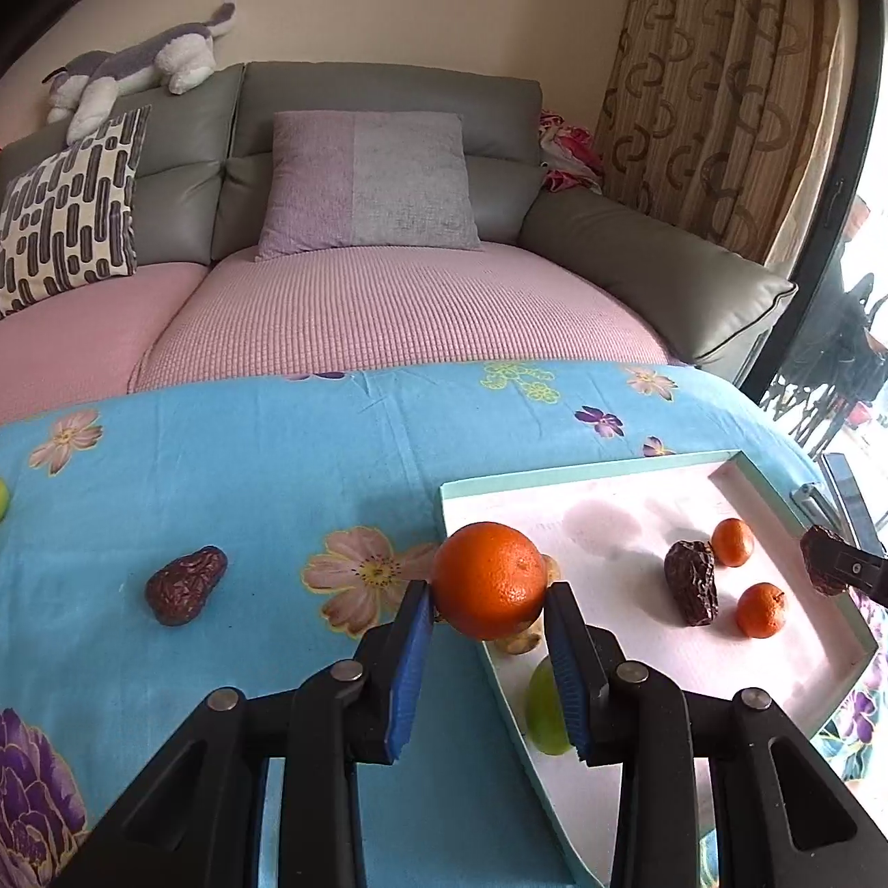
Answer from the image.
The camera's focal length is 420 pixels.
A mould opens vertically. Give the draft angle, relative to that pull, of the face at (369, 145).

47 deg

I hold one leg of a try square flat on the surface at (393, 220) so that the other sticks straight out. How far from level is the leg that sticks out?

23 deg

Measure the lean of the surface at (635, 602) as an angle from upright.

90 deg

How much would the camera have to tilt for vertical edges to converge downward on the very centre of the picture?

49 deg

